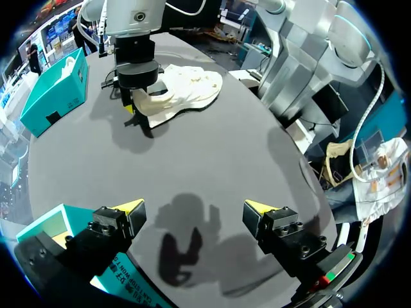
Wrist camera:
The far-off shoe at pixel (183, 86) is at a depth of 31 cm.
The spot at pixel (291, 122) is at a depth of 82 cm.
The spot at pixel (217, 57) is at a depth of 206 cm.
The spot at pixel (297, 132) is at a depth of 78 cm.
The spot at pixel (273, 202) is at a depth of 31 cm.
